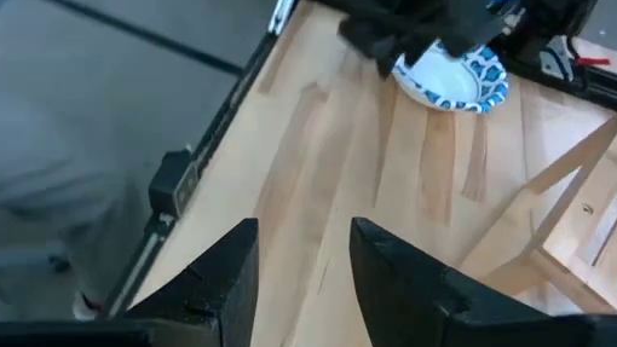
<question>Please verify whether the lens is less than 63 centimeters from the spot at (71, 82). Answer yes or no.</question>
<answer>No.</answer>
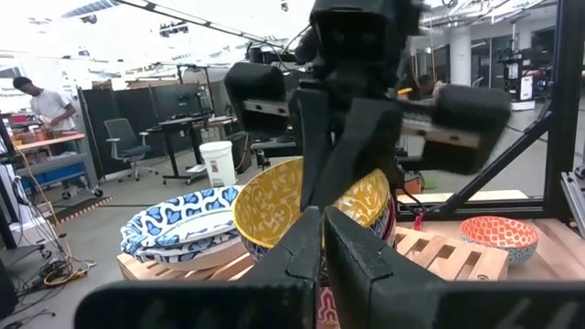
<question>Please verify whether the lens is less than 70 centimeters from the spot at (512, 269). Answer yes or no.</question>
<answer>Yes.</answer>
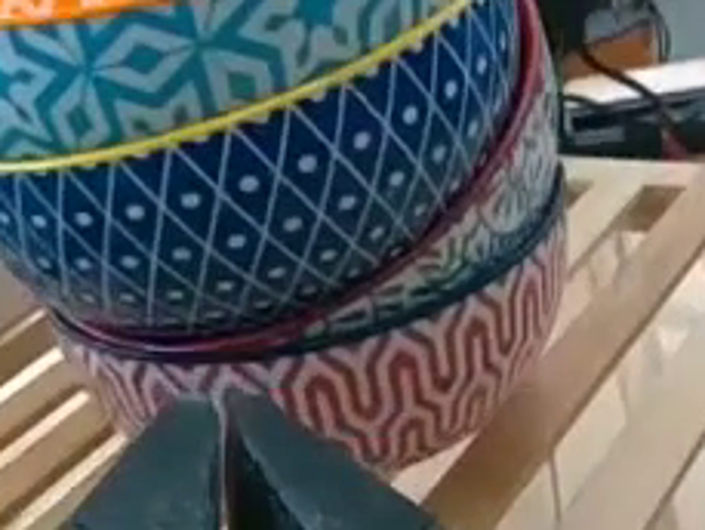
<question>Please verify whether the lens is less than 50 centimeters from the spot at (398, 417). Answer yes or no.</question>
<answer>Yes.</answer>
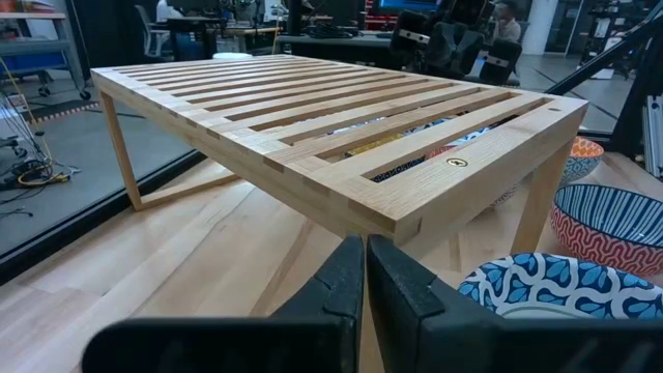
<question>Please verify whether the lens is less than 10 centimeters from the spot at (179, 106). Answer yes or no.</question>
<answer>No.</answer>
